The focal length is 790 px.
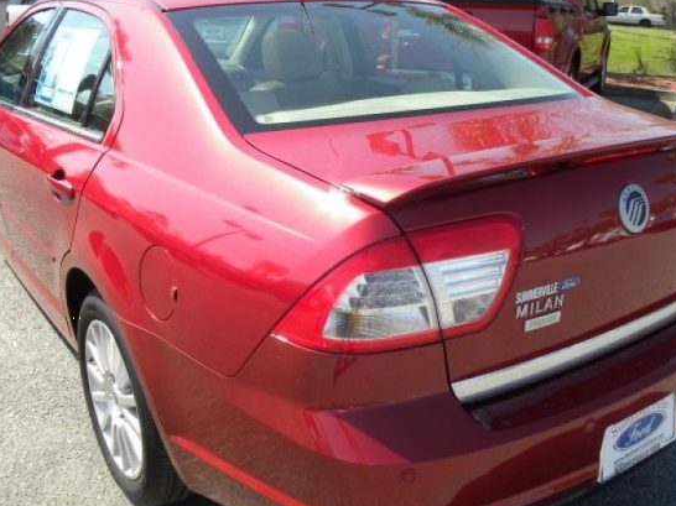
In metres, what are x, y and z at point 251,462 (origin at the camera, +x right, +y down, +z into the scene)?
(-0.22, 0.53, 2.00)

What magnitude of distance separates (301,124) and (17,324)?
2.47 metres

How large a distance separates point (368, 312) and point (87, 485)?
1616 mm

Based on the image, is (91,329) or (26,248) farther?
(26,248)

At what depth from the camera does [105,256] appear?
8.10 feet

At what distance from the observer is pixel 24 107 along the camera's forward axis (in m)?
3.45

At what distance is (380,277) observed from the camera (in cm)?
178

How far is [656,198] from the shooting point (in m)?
2.21

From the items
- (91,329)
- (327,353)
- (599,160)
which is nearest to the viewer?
(327,353)

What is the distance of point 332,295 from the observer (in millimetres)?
1781

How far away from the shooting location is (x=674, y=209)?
2256 mm

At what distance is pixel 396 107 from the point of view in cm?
262

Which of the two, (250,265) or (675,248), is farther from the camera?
(675,248)

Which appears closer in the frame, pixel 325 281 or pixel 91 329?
pixel 325 281

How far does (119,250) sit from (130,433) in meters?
0.64

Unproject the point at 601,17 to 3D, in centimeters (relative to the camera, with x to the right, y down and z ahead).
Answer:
(387, -346, 1183)

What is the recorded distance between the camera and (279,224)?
6.33ft

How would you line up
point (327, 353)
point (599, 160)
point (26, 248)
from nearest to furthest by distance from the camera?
point (327, 353)
point (599, 160)
point (26, 248)

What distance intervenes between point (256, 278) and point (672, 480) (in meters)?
1.89

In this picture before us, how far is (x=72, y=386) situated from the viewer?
3.53 metres

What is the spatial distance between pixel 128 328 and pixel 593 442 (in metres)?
1.34

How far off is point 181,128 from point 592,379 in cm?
137

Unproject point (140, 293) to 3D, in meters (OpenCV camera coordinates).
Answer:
(-0.57, 0.12, 2.28)
